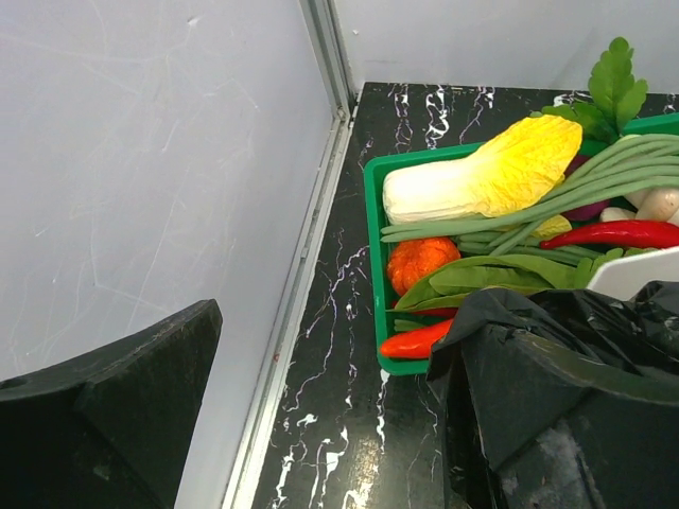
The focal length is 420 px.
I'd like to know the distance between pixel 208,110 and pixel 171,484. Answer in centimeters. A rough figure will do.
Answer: 30
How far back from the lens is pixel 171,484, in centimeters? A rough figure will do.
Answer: 11
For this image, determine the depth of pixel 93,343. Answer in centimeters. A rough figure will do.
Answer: 27
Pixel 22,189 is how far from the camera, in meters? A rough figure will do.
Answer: 0.21
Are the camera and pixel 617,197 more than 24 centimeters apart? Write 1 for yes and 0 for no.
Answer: 1
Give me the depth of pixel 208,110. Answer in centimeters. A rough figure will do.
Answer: 34
